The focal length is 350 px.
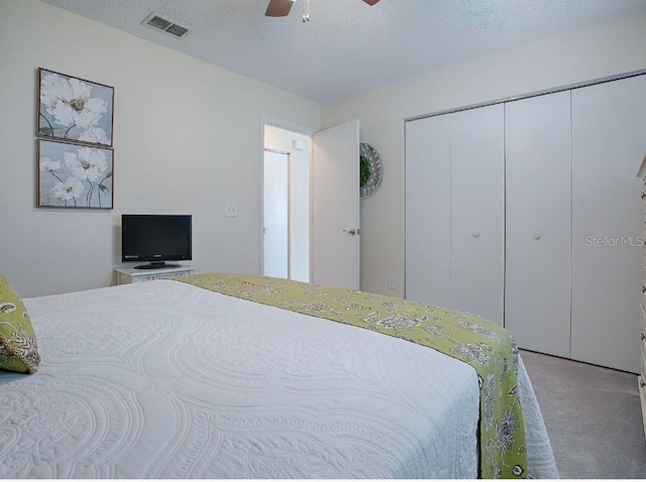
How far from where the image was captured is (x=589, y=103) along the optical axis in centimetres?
258

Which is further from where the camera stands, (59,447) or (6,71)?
(6,71)

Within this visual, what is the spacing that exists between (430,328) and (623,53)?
2.71 m

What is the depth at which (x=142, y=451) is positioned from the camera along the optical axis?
21.1 inches

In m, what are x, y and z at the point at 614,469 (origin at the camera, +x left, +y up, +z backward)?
(-1.21, -0.95, -1.46)

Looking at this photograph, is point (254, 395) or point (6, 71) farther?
point (6, 71)

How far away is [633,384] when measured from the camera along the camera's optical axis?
226 centimetres

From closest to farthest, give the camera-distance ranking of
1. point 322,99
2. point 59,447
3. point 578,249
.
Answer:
1. point 59,447
2. point 578,249
3. point 322,99

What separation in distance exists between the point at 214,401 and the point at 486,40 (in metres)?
3.16

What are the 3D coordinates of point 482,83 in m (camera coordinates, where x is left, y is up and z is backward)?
(-1.38, 1.36, -3.04)

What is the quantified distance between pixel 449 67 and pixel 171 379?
344 cm

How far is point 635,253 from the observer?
242cm

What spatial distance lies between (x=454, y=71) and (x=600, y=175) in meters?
1.49

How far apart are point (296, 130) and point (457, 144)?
178 cm

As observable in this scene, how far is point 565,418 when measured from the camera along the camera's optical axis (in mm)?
1844

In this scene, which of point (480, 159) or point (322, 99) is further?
point (322, 99)

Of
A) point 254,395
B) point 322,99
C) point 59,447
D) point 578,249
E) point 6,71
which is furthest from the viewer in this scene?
point 322,99

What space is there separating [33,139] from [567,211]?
12.5ft

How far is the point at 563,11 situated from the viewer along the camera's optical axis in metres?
2.35

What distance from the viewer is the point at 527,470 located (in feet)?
3.49

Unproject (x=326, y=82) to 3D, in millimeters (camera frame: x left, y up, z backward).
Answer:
(-36, 1614, -3578)

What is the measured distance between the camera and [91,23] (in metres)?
2.52

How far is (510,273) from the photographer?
2.96 meters
